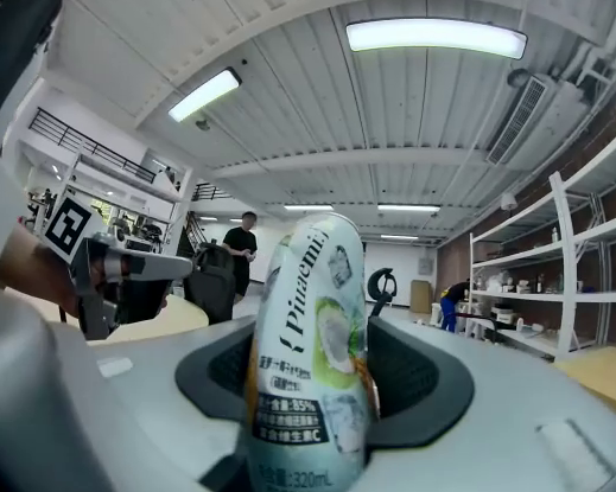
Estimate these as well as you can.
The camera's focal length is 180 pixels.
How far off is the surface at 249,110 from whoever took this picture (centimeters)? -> Approximately 182.6 cm
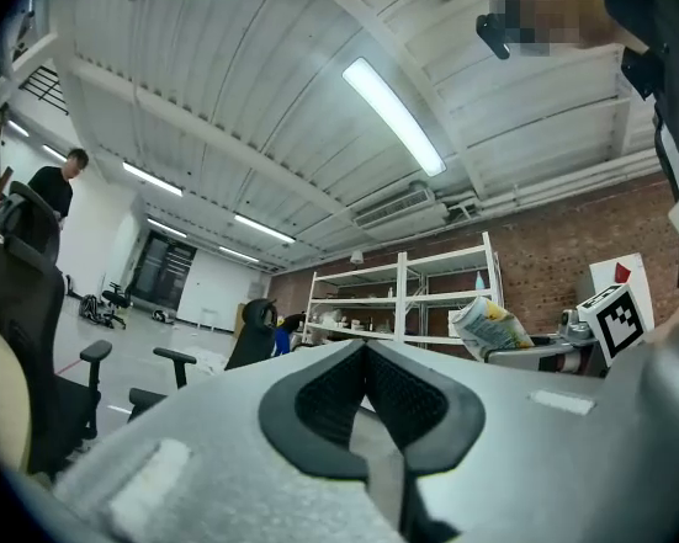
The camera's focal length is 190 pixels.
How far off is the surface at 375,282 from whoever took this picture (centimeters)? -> Approximately 307.6 cm
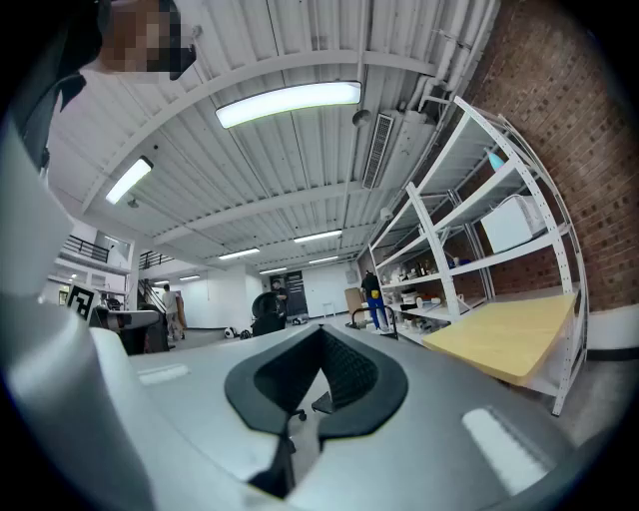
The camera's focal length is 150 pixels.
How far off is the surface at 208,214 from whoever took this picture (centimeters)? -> Approximately 238.9 cm
